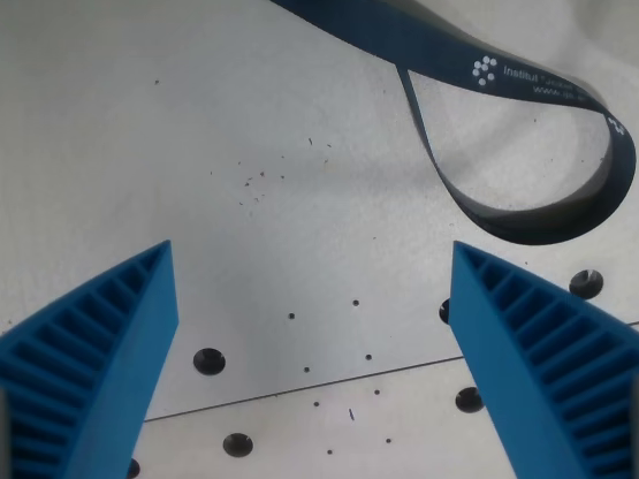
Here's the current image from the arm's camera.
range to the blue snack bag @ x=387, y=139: No blue snack bag in view.
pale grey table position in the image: x=118, y=138
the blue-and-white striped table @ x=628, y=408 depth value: Not in this picture.
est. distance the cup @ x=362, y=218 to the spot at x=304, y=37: Not in view.
